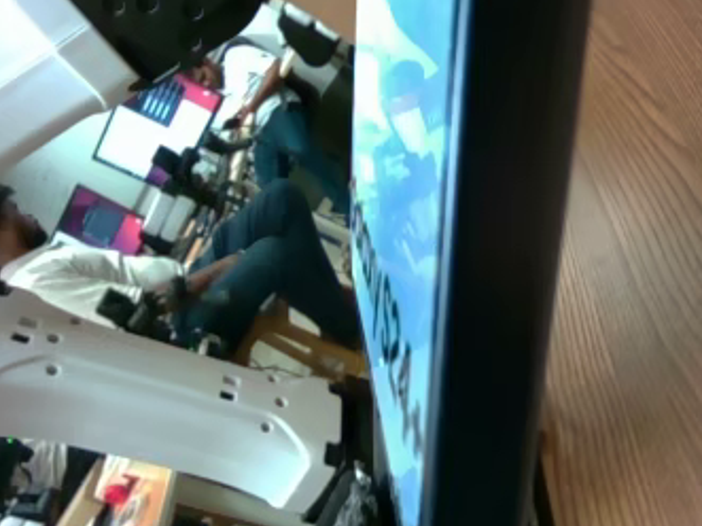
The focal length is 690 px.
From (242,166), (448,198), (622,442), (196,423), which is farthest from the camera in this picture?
(242,166)

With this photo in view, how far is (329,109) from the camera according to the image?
3.419 metres

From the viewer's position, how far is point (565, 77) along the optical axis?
0.157ft

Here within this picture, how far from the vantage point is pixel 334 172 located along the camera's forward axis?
3.242m

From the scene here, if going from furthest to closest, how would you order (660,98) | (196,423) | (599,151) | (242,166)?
1. (242,166)
2. (599,151)
3. (660,98)
4. (196,423)

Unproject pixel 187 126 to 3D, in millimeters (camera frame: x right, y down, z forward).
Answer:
(-723, -616, 3165)

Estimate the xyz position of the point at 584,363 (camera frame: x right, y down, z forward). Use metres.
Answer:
(0.168, 0.072, 0.480)

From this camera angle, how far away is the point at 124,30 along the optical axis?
0.228m

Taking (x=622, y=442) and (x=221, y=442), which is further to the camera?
(x=622, y=442)

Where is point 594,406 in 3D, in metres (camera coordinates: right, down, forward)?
(0.165, 0.096, 0.451)

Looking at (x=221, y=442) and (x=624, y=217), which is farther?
(x=624, y=217)

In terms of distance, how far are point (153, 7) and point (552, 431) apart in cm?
38.5

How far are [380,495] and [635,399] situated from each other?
38.8cm

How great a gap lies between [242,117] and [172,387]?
3127mm

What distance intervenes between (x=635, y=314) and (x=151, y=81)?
351mm

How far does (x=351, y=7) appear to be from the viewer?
2.587ft

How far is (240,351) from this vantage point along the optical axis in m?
1.981

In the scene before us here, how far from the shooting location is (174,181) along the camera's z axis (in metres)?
2.848

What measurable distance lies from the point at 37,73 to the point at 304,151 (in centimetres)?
301.4

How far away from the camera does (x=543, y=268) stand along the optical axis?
52 mm

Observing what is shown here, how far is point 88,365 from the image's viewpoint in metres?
0.361

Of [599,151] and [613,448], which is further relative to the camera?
[599,151]

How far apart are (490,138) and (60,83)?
9.03 inches
